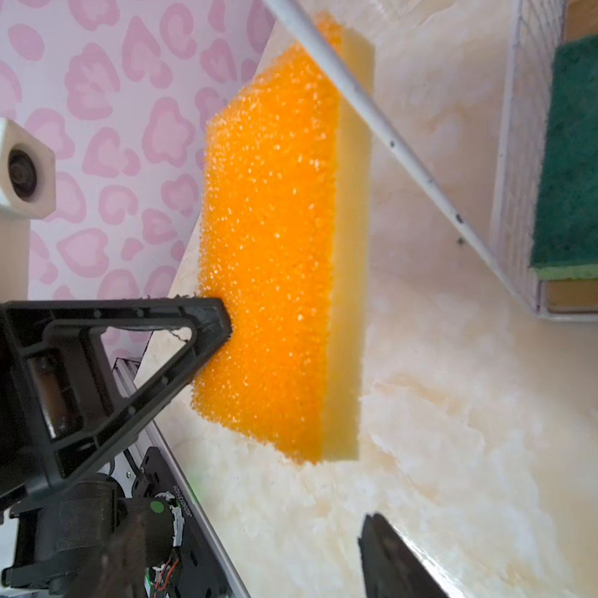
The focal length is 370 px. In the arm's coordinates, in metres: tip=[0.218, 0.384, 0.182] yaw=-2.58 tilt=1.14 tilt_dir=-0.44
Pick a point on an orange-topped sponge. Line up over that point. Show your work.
Orange-topped sponge: at (288, 141)
Going straight down, the gripper lands at: (490, 512)
Error right in the image ~ 0.027 m, ignoring height (the point only appears left of the landing spot because of the viewpoint)
Error up in the image ~ 0.103 m
Image right, in the arm's axes = (cos(yaw), sin(yaw)) = (cos(-2.58), sin(-2.58)) = (-0.846, -0.533)
Image up, in the arm's axes = (-sin(yaw), cos(yaw)) = (0.533, -0.846)
Move = error right * image right + error up * image up = 0.027 * (-0.846, -0.533) + 0.103 * (0.533, -0.846) = (0.032, -0.102) m
New position = tip + move = (0.218, 0.384) + (0.032, -0.102) = (0.250, 0.282) m
Length of the move = sqrt(0.032**2 + (-0.102)**2) = 0.107 m
Lined up already (within 0.02 m)? 0.107 >= 0.02, so no
